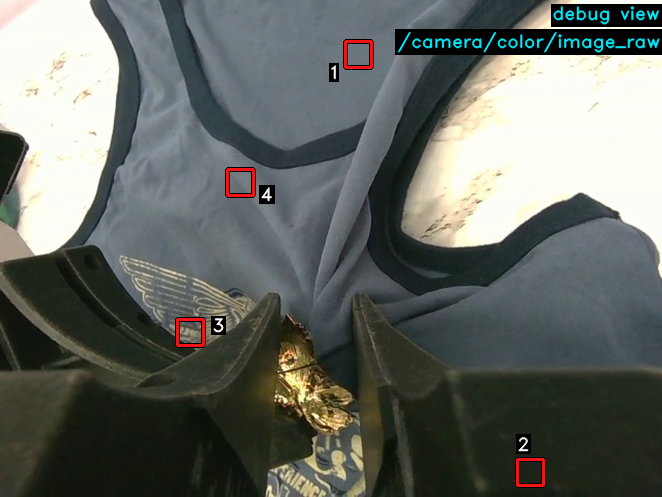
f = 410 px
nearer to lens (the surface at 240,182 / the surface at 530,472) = surface at 530,472
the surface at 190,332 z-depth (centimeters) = 24.4
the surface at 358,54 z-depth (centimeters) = 22.1
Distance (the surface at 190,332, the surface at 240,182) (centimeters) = 9.5
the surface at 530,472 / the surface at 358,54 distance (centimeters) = 22.9
